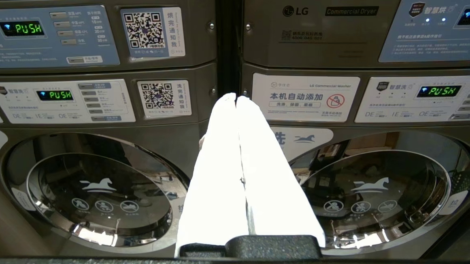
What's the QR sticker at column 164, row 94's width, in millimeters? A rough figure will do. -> 100 mm
